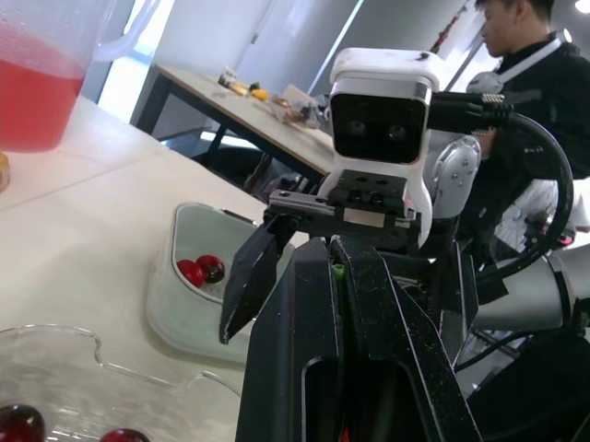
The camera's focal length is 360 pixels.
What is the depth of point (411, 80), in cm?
14.5
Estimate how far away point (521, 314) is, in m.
0.302
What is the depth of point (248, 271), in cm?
14.3
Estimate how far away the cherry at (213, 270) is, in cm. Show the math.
Actual span ≈ 3.1 cm
Edge pixels: (205, 255), (219, 281)
Span in the image = √((219 − 205)² + (281 − 255)²) = 30 px
Distance = focal length × actual span ÷ span in the image = 360 × 3.1 ÷ 30 = 37.2 cm
